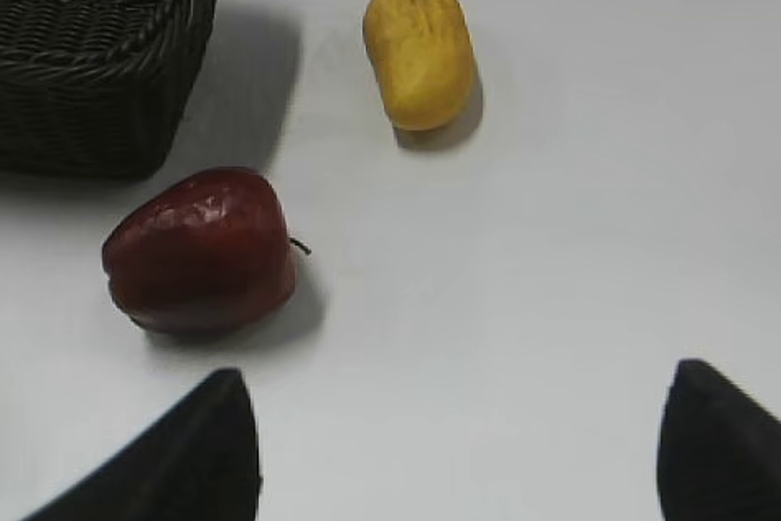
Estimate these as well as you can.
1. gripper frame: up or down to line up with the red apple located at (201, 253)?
down
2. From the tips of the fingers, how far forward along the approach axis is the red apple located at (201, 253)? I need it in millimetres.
210 millimetres
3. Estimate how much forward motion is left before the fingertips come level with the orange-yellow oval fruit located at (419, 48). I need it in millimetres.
351 millimetres
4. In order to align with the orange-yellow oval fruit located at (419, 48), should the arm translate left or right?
left
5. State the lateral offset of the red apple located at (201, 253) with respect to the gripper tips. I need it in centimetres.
left by 10.5 centimetres
